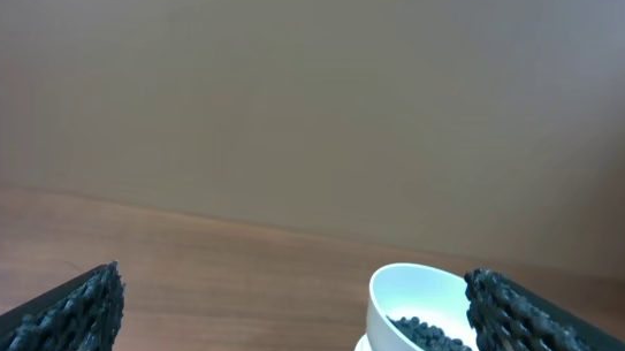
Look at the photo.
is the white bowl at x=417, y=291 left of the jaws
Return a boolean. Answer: false
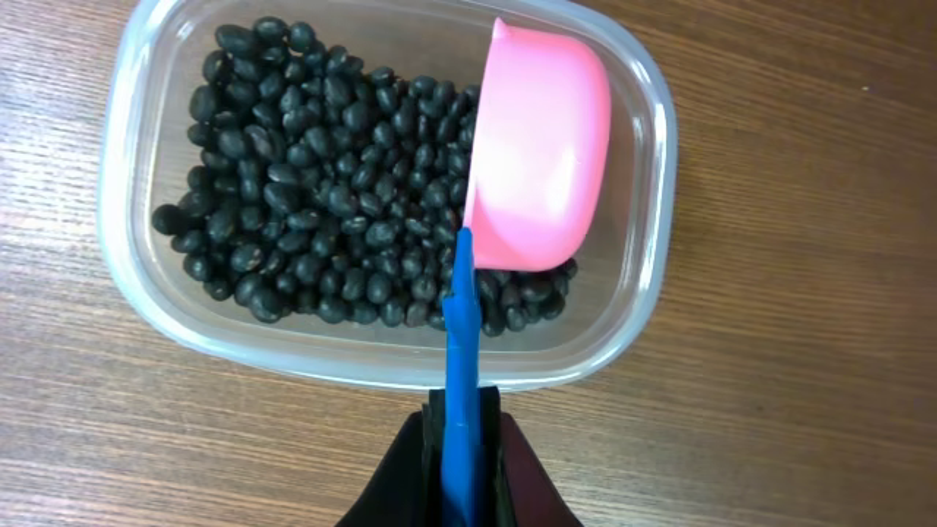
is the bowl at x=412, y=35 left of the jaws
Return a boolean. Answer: true
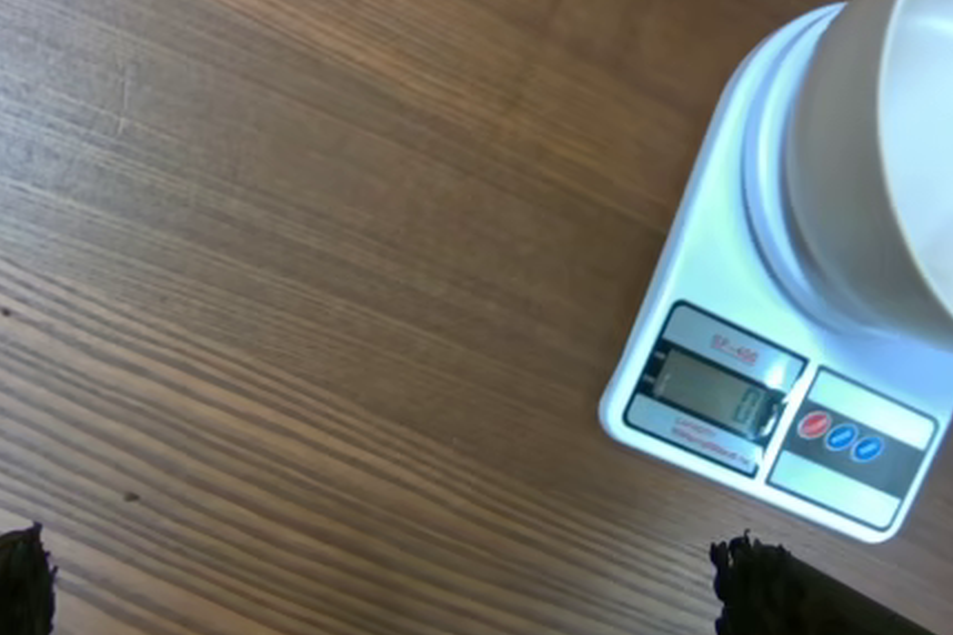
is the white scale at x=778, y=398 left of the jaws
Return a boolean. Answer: false
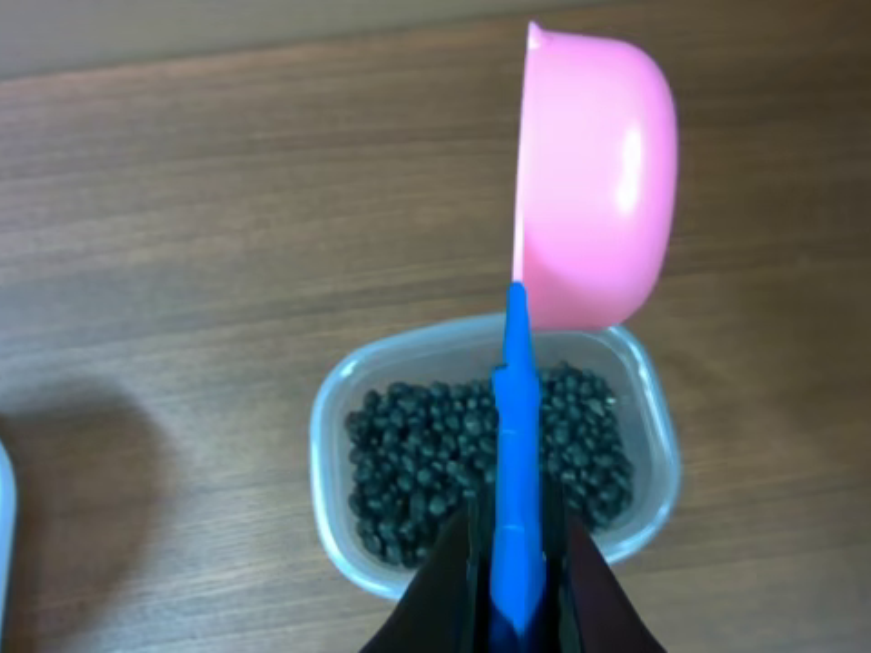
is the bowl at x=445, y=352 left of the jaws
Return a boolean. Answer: true
